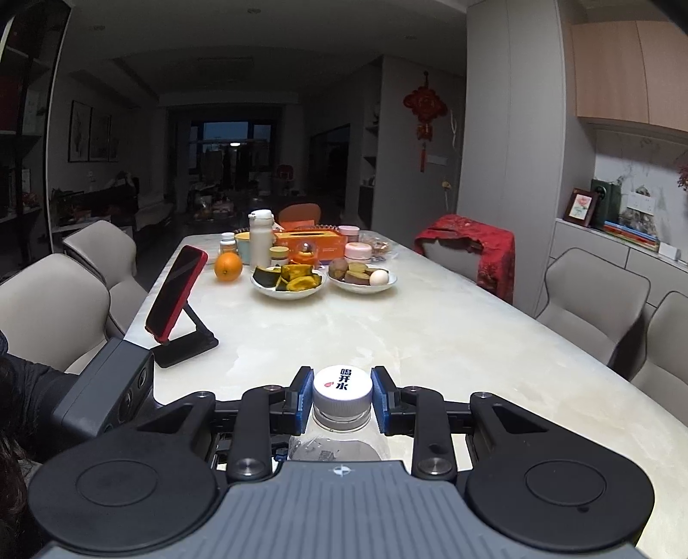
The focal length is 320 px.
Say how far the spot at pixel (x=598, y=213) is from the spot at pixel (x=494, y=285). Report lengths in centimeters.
~72.0cm.
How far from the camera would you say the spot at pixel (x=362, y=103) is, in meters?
~3.076m.
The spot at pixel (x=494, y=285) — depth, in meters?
~1.107m.
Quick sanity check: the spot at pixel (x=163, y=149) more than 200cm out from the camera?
Yep.
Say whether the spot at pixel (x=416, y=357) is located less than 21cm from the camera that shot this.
Nope.
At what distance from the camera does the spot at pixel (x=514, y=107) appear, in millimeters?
~1297mm.
